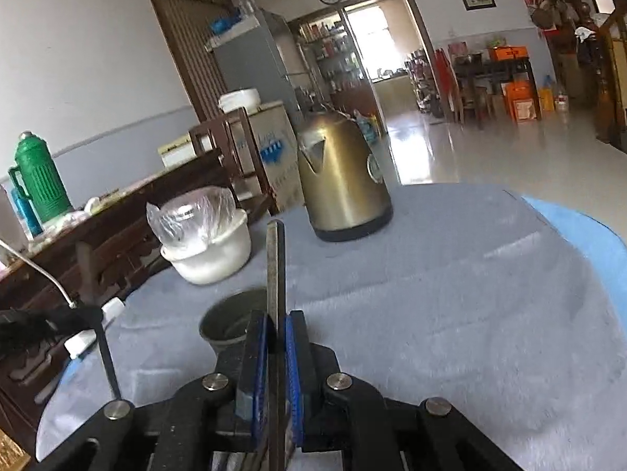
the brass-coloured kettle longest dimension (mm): 220
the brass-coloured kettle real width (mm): 137
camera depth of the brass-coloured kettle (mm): 514
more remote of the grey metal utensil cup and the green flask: green flask
